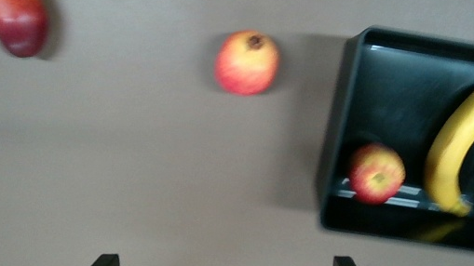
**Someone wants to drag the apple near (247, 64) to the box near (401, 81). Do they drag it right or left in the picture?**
right

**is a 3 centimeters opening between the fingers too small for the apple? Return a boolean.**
true

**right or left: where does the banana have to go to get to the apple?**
left

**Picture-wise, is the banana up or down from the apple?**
down

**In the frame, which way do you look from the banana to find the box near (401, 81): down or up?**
up

